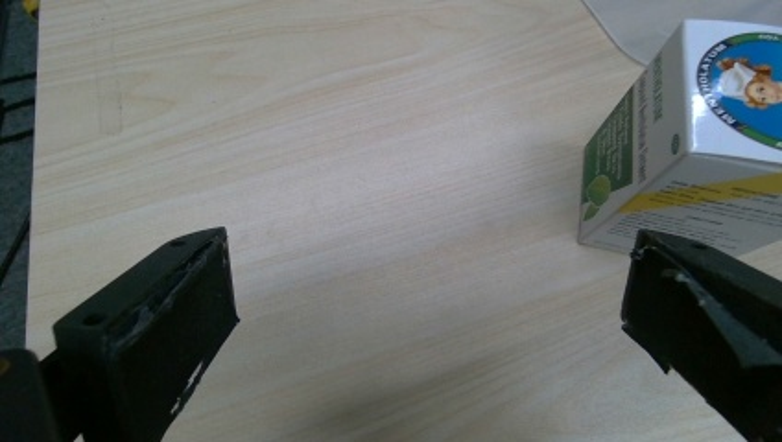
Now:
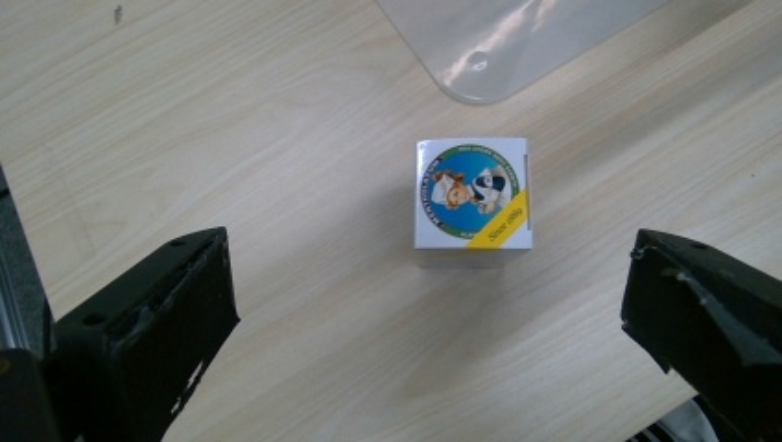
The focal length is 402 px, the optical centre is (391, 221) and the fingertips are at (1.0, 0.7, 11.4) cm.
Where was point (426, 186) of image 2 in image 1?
[707, 74]
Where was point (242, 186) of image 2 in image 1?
[345, 95]
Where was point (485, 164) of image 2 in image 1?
out of view
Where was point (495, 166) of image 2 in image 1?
out of view
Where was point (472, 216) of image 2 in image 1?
out of view
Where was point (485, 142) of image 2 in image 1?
out of view
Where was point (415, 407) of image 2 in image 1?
out of view
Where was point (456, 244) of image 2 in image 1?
[766, 156]
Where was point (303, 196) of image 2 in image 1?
[425, 122]
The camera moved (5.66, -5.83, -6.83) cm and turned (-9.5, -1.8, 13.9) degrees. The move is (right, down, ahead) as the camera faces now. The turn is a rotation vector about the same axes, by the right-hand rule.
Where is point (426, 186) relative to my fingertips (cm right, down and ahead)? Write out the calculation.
Match in image 1: (707, 74)
Lens distortion: small
Corrected for the turn = (707, 74) rotated by (9.5, 1.8, -13.9) degrees = (701, -97)
Parallax in y = -97 - 186 = -283 px
Pixels from centre = -97 - 221 = -318 px
Depth = (focal length × move down - pixels from centre × move ahead) / parallax = (402 × (-5.83) - (-318) × (-6.83)) / (-283) = (-2343.66 - 2171.94) / (-283) = -4515.6 / (-283) = 16.0 cm
Right of the camera = (x - centre x) × depth / focal length = (426 - 391) × 16.0 / 402 = 1.4 cm
Down from the camera = (y - centre y) × depth / focal length = (186 - 221) × 16.0 / 402 = -1.4 cm
From the fingertips = (right, down, depth) - fingertips = (1.4, -1.4, 16.0) - (1.0, 0.7, 11.4) = (0.4, -2.1, 4.6) cm
Between the fingers? no
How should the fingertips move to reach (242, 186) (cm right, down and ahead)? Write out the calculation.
Match in image 1: (345, 95)
Lens distortion: small
Corrected for the turn = (345, 95) rotated by (9.5, 1.8, -13.9) degrees = (316, 33)
Parallax in y = 33 - 186 = -153 px
Pixels from centre = 33 - 221 = -188 px
Depth = (focal length × move down - pixels from centre × move ahead) / parallax = (402 × (-5.83) - (-188) × (-6.83)) / (-153) = (-2343.66 - 1284.04) / (-153) = -3627.7 / (-153) = 23.7 cm
Right of the camera = (x - centre x) × depth / focal length = (242 - 391) × 23.7 / 402 = -8.8 cm
Down from the camera = (y - centre y) × depth / focal length = (186 - 221) × 23.7 / 402 = -2.1 cm
From the fingertips = (right, down, depth) - fingertips = (-8.8, -2.1, 23.7) - (1.0, 0.7, 11.4) = (-9.8, -2.8, 12.3) cm
Between the fingers? no
